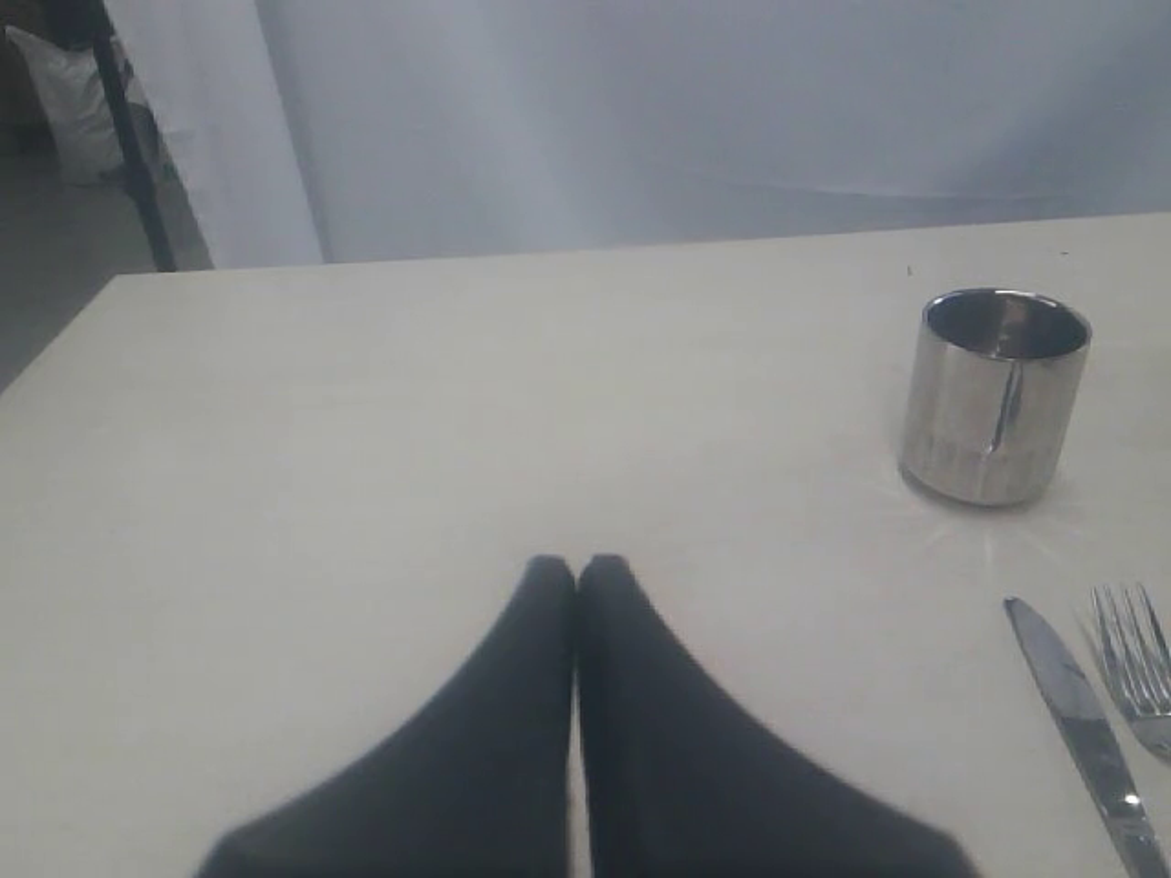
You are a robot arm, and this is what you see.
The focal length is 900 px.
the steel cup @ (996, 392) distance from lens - 14.8 in.
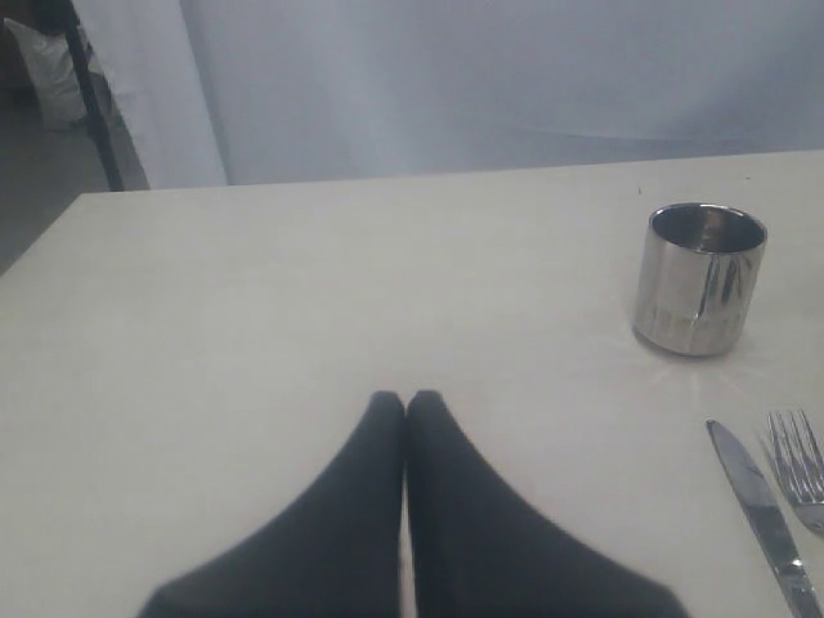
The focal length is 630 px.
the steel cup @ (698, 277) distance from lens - 14.8 in.
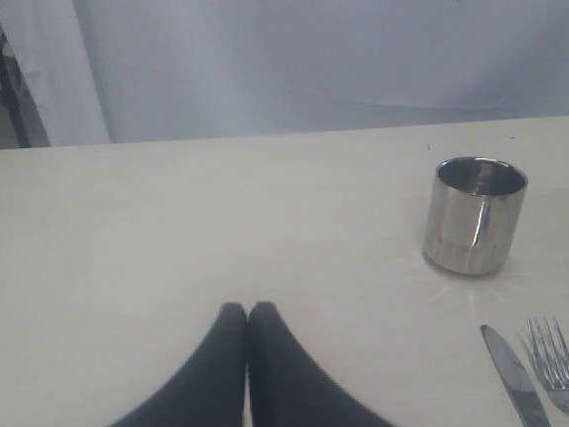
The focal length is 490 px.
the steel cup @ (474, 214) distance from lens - 14.8 in.
